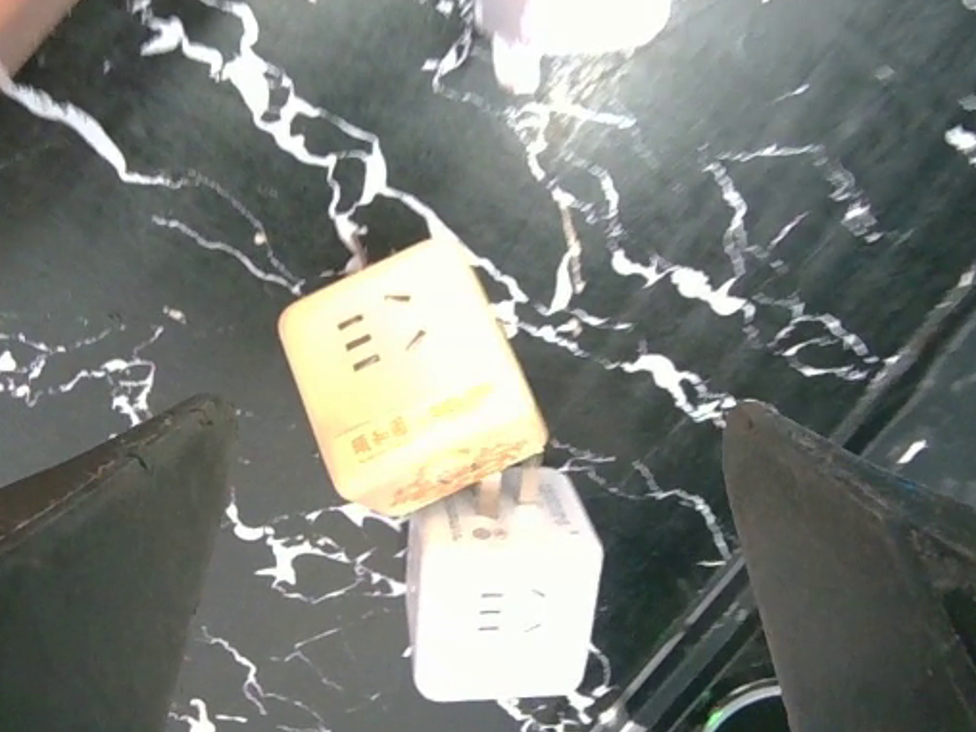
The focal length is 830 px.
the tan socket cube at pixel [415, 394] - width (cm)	5.5
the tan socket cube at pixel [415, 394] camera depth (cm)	21.6
